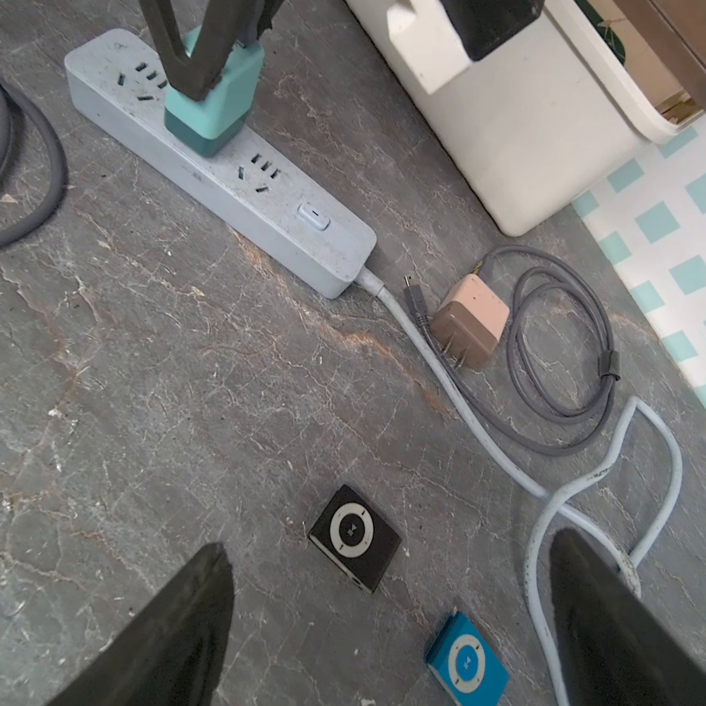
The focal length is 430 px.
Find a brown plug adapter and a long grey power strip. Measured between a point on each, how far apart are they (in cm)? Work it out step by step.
Brown plug adapter: pixel (470, 320), depth ≈ 27.6 cm
Long grey power strip: pixel (249, 184), depth ≈ 23.1 cm
Gap across the image ≈ 14.5 cm
Depth gap = 27.6 - 23.1 = 4.5 cm
Distance = sqrt(gap across the image^2 + depth gap^2) = sqrt(14.5^2 + 4.5^2) = 15.2 cm
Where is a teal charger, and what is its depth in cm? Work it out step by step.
Location: (203, 124)
Opposite edges: (172, 133), (258, 76)
Size in pixels = sqrt((258 - 172)^2 + (133 - 76)^2) = 103 px
Real size ≈ 5.0 cm
Distance = focal length * real size / size in pixels = 430 * 5.0 / 103 = 20.9 cm
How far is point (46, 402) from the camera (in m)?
0.179
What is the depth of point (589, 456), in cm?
32.6
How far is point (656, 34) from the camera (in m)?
0.229
